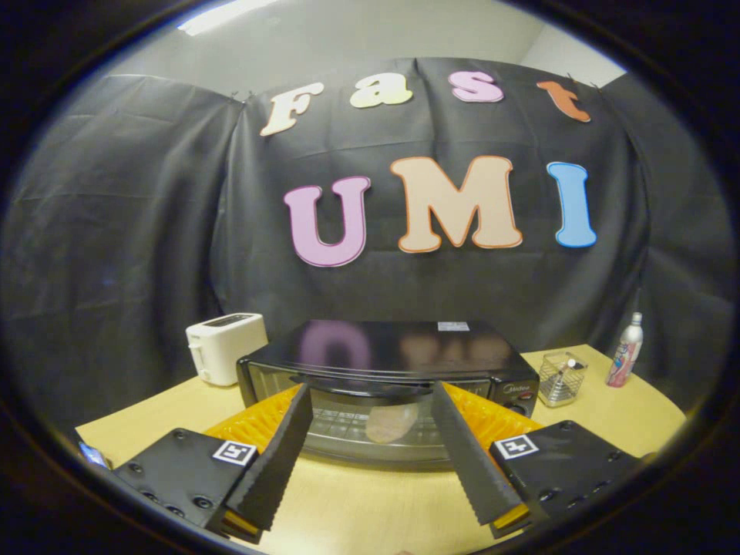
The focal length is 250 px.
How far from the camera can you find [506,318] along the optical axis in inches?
25.55

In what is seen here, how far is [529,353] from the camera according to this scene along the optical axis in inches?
23.33

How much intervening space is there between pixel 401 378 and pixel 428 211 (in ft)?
1.90

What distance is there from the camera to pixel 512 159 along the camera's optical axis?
59.5 centimetres

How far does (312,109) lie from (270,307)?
90.5 cm

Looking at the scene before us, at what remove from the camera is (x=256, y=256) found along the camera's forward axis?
0.85 meters

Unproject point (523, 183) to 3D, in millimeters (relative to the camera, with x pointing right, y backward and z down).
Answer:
(447, -596, -322)

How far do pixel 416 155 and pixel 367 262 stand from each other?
0.41 metres

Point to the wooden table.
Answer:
[368,501]

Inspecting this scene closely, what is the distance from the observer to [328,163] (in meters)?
0.75

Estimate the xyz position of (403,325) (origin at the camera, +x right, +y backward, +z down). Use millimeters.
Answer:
(54, -399, 89)

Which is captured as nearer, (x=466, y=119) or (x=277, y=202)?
(x=466, y=119)

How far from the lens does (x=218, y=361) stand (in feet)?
1.57

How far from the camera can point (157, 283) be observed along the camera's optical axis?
626mm

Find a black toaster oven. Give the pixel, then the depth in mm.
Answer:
(383, 347), 307 mm

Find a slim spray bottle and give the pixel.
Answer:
(626, 351)

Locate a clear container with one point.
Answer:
(562, 378)

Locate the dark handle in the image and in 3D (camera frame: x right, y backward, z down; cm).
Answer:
[360,384], at (-0.9, -21.8, 11.5)

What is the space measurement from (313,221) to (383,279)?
31.0cm

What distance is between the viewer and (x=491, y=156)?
612 mm

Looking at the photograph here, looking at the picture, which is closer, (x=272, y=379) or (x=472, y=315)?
(x=272, y=379)

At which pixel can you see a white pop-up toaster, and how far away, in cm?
[225,347], 49.9 cm

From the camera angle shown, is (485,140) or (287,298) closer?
(485,140)
